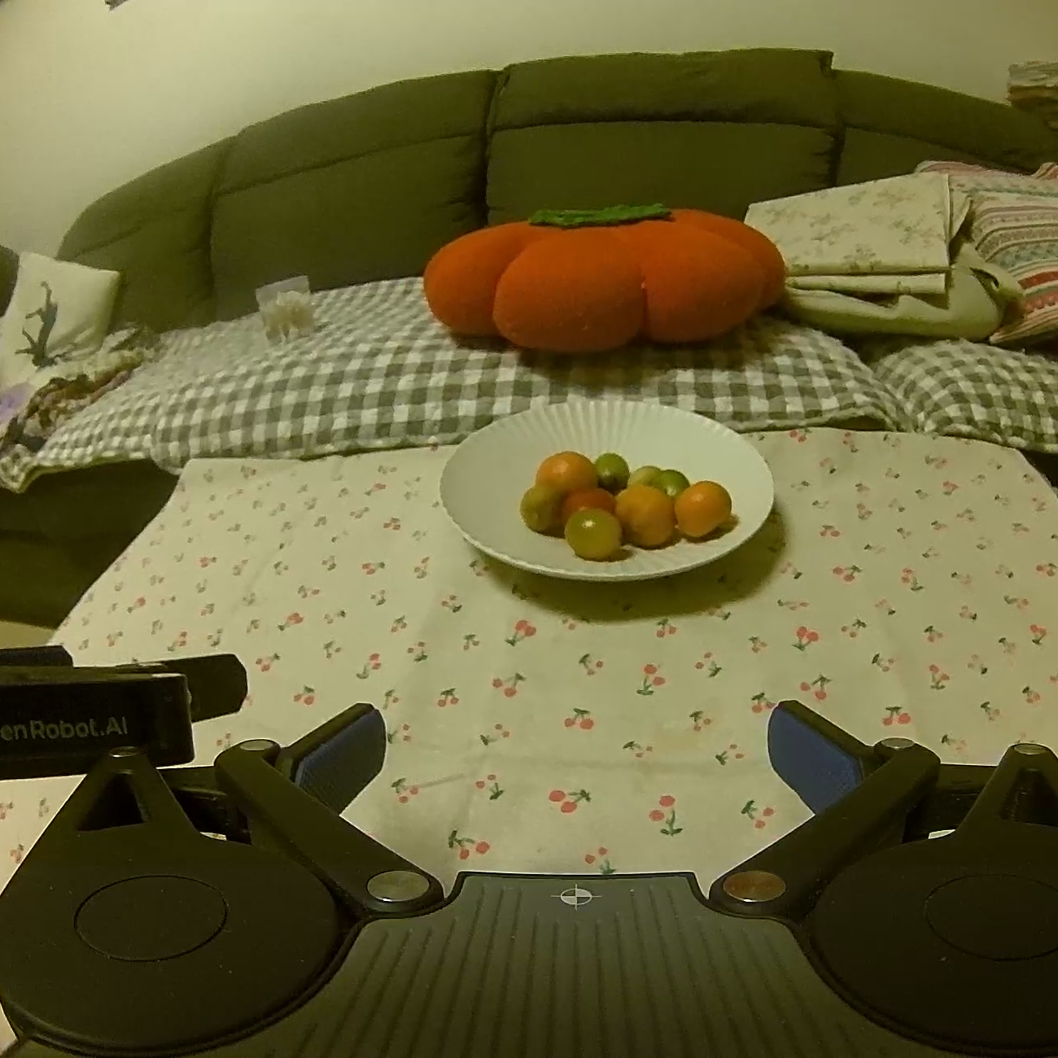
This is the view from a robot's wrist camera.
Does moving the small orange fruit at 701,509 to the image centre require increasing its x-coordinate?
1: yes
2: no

2

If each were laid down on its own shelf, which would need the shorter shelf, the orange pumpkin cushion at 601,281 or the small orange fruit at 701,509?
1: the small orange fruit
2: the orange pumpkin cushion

1

